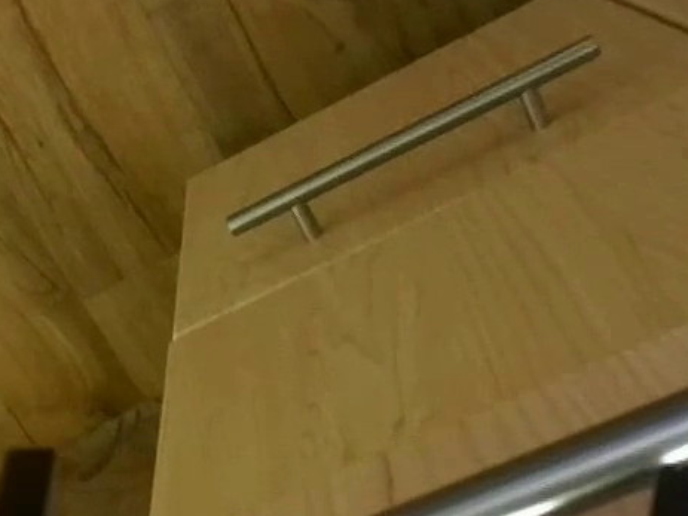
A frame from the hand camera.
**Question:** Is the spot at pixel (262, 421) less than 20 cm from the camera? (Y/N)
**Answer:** N

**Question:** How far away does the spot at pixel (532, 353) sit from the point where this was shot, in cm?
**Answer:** 39.6 cm or so.

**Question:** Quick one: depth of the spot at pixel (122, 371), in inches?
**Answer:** About 40.0 in.

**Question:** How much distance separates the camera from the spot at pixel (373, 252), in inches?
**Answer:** Close to 21.4 in.

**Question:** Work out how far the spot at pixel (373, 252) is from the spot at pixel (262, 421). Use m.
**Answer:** It's about 0.133 m.

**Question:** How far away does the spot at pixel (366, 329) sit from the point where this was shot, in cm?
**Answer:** 47.3 cm from the camera.

